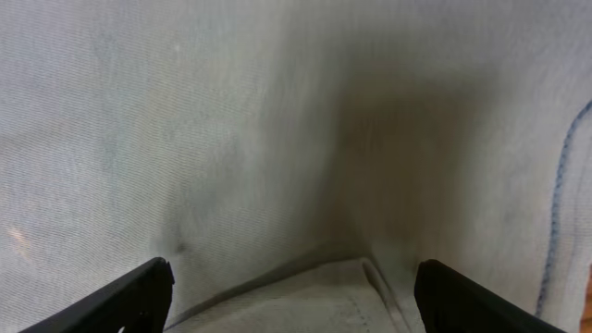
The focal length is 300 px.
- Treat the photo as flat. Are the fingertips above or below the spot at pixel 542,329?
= above
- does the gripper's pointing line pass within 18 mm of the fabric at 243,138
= no
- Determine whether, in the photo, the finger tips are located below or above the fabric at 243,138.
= below
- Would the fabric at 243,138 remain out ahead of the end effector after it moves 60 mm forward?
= no
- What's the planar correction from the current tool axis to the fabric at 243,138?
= 17 mm left / 37 mm up
